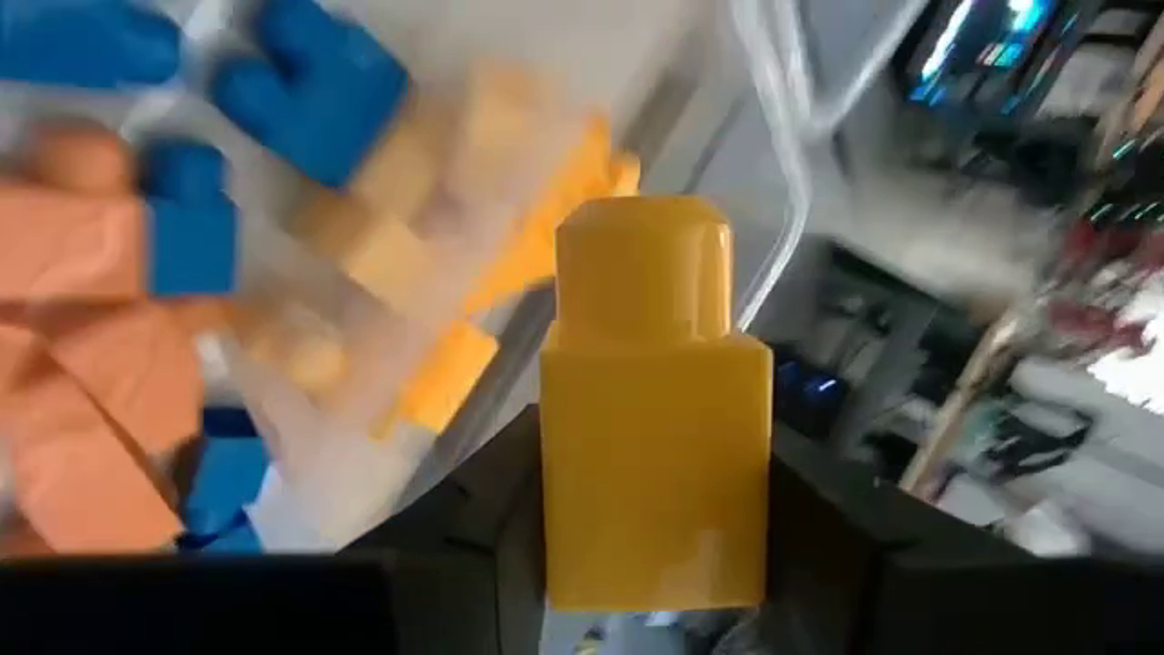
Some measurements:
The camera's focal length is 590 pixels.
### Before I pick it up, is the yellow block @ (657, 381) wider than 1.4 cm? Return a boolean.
true

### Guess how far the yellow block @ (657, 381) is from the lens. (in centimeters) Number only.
7.9

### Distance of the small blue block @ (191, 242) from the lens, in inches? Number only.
8.9

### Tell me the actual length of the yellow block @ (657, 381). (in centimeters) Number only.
5.7

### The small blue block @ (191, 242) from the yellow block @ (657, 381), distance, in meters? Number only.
0.222

